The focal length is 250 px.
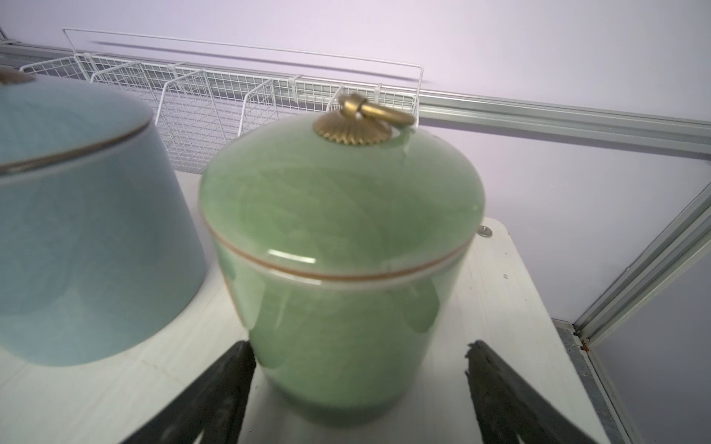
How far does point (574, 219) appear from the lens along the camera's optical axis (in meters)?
0.413

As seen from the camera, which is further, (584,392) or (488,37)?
(488,37)

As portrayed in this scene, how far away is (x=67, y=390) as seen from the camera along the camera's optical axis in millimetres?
99

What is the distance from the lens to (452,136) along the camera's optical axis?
0.383 meters

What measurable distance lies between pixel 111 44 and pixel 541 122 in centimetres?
65.7

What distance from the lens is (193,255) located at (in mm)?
132

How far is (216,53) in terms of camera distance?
0.372 metres

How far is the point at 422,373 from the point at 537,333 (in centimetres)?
6.8

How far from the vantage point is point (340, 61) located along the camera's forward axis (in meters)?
0.345

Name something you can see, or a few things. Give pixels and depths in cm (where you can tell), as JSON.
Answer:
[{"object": "green canister", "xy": [338, 238]}, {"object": "blue canister", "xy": [77, 249], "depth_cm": 8.4}]

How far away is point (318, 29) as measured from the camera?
12.98 inches

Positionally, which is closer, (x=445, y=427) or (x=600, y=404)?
(x=445, y=427)

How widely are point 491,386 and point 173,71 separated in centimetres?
50.9

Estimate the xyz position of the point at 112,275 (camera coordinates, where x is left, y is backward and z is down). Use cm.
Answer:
(9.4, -9.5, 2.1)

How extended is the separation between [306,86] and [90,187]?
0.317 metres

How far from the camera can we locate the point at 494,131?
36.7 centimetres

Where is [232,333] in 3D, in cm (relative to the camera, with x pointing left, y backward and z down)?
(6.1, -12.1, 5.3)

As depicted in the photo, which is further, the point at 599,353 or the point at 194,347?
the point at 599,353
